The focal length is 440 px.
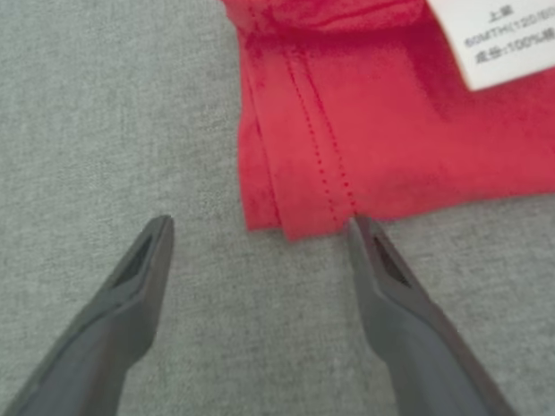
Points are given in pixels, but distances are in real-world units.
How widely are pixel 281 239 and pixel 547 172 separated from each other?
65mm

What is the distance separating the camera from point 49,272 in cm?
12.4

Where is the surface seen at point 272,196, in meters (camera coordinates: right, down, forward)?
(-0.001, -0.003, 0.109)

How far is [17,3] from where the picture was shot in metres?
0.18

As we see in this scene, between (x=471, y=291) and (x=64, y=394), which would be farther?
(x=471, y=291)

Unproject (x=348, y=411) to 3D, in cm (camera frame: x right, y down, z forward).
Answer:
(1.6, 4.5, 10.0)

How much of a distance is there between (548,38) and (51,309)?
0.461ft

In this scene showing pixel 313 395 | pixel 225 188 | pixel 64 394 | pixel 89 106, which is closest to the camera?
pixel 64 394

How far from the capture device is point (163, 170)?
130 mm

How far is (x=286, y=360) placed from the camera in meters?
0.11

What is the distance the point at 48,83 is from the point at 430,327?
14.9 centimetres

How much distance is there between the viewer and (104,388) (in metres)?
0.07

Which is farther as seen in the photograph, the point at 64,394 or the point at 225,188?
the point at 225,188

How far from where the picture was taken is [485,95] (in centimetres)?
11.0

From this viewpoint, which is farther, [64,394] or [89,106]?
[89,106]

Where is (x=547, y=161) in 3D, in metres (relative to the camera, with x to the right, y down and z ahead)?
(0.063, -0.011, 0.104)

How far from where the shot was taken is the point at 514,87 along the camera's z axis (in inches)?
4.23

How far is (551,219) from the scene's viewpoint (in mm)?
107

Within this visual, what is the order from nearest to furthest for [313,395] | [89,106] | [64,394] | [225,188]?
[64,394] → [313,395] → [225,188] → [89,106]

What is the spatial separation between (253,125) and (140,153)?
4.0 centimetres

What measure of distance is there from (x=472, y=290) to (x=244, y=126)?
2.70 inches

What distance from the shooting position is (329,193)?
10.7 centimetres

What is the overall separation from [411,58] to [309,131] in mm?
36
